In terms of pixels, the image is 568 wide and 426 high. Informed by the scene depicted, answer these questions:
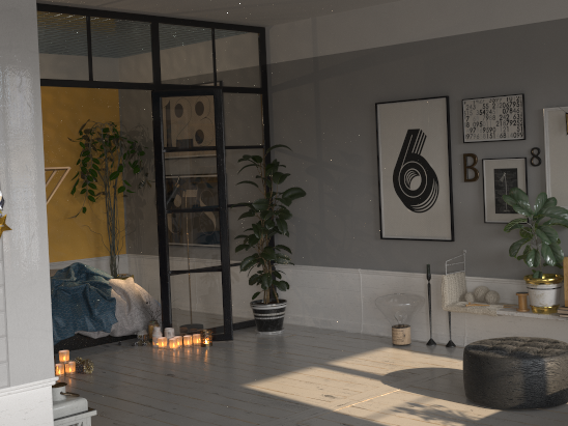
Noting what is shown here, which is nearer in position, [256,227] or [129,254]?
[256,227]

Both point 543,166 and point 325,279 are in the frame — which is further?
point 325,279

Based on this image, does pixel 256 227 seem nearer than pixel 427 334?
No

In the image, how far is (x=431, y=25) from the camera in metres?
7.75

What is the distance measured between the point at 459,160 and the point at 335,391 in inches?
92.8

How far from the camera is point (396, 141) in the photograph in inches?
319

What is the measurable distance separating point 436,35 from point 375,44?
0.69 m

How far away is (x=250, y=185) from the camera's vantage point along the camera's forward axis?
362 inches

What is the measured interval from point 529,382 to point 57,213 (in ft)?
21.8

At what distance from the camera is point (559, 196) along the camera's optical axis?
22.8 feet

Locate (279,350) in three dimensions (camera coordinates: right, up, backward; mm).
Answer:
(-36, -1182, -7935)

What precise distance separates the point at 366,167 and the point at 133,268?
4.02 meters

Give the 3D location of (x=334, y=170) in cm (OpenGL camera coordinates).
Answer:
(48, 41, -871)

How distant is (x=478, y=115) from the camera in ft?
24.4

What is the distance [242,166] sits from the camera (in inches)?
359

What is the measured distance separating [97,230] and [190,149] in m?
3.10

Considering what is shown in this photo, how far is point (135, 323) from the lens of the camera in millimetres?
8660

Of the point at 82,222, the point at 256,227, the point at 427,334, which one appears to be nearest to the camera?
the point at 427,334

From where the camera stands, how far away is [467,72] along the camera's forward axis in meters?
7.51

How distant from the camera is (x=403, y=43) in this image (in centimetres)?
799

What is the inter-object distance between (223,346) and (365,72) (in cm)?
279

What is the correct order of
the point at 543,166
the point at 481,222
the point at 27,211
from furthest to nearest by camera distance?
the point at 481,222
the point at 543,166
the point at 27,211

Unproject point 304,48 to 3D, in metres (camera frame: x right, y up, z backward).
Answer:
(0.20, 1.61, -8.89)
